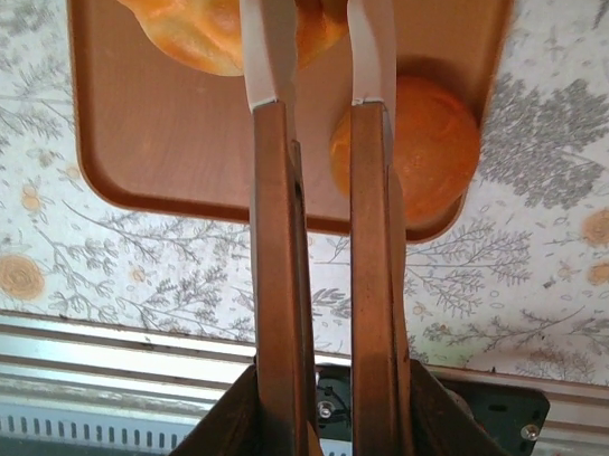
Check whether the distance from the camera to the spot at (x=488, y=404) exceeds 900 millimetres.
No

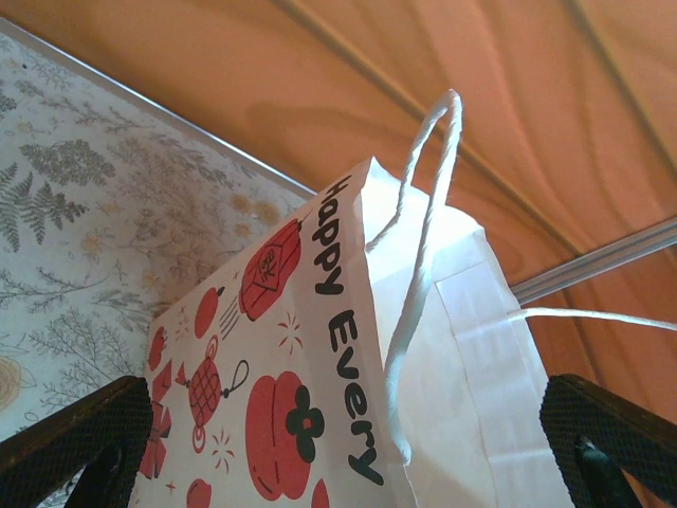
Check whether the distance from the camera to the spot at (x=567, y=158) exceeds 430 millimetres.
Yes

